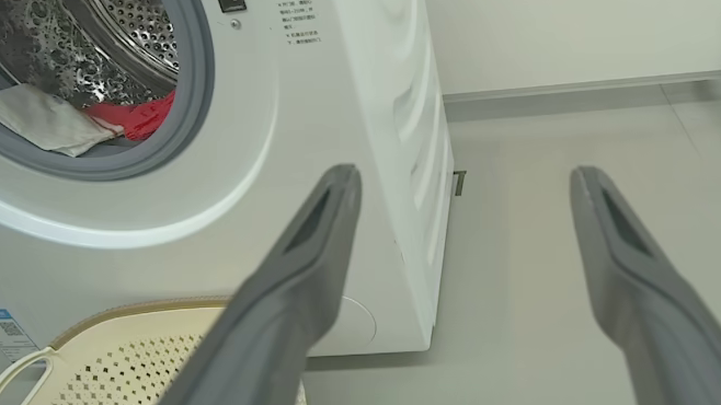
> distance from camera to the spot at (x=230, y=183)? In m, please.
0.557
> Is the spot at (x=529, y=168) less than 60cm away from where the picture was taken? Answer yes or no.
no
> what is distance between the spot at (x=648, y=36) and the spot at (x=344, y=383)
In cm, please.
79.5
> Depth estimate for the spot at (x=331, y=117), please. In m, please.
0.479
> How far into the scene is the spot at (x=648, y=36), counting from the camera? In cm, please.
91.0
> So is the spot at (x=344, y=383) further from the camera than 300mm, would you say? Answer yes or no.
yes
